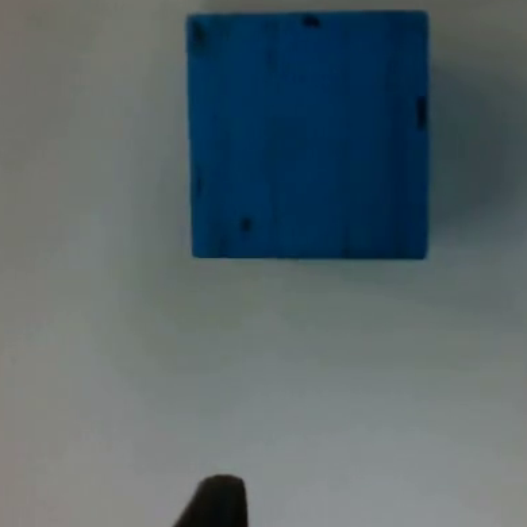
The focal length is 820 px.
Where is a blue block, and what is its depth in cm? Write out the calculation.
Position in the image: (310, 131)
Edges: (307, 14), (309, 257)
Size in pixels = sqrt((309 - 307)**2 + (257 - 14)**2) = 243 px
Physical size ~ 4.9 cm
Distance from the camera = focal length * physical size / size in pixels = 820 * 4.9 / 243 = 16.5 cm
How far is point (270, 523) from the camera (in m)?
0.225
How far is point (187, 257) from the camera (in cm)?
22.3
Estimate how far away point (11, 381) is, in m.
0.229
